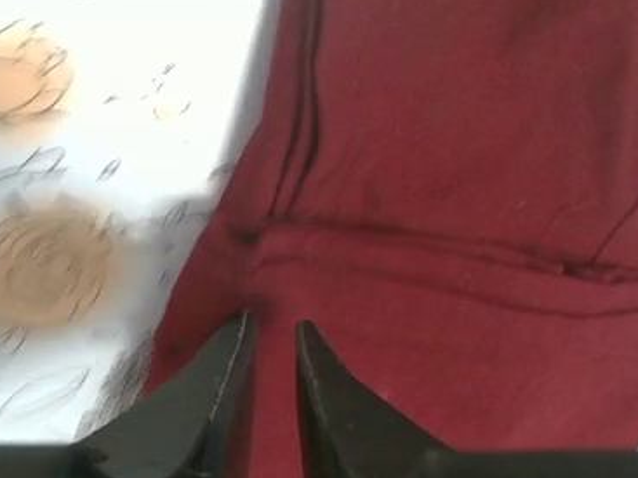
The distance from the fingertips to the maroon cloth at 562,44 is 106 millimeters.
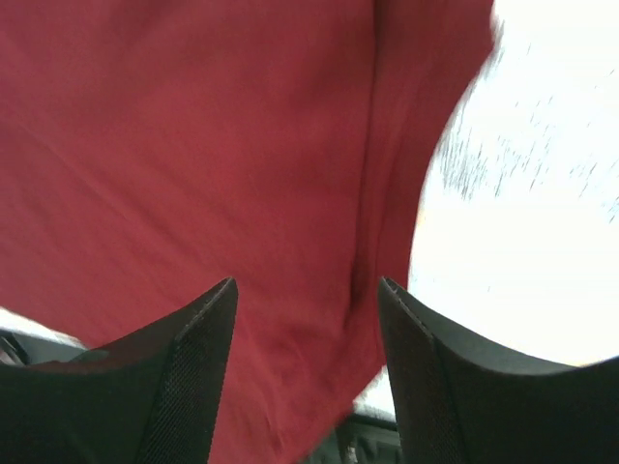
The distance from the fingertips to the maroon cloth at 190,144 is 124 millimeters.
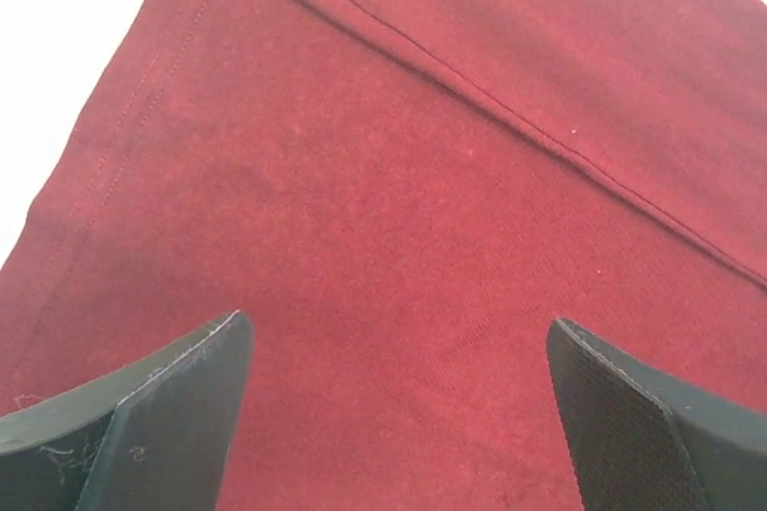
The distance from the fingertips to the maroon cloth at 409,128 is 121 millimeters.
